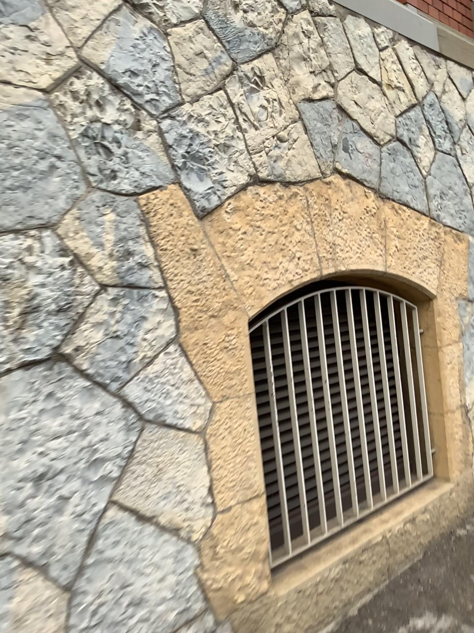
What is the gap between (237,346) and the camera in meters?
1.80

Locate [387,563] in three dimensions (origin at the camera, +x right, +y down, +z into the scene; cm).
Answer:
(67, 113, 233)

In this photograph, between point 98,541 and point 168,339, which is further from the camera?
point 168,339

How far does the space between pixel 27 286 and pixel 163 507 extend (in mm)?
753

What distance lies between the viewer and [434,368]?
9.01 ft

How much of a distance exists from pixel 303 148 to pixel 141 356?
1.11 metres

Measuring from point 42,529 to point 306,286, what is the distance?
1.37 m

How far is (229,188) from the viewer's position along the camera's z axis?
6.05ft

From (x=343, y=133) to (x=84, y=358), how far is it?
155 cm

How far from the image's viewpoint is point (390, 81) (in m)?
2.58

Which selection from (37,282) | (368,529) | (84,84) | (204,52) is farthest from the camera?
(368,529)

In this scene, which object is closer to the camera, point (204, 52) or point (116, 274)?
point (116, 274)

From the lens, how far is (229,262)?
1814mm

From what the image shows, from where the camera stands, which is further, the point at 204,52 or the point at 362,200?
the point at 362,200

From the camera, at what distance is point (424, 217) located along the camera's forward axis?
2701mm

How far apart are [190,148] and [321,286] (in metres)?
0.90

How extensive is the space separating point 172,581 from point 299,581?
2.05 ft

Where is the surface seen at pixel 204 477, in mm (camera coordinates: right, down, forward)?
(-100, 540, 1690)

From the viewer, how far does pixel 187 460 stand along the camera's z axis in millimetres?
1651

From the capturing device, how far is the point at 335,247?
2.21 metres

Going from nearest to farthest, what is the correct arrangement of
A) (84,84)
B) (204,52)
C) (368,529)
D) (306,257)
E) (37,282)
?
1. (37,282)
2. (84,84)
3. (204,52)
4. (306,257)
5. (368,529)

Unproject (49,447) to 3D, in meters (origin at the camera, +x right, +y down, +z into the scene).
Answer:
(-0.48, 0.36, 1.36)

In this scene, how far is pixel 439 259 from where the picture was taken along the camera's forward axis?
2785mm
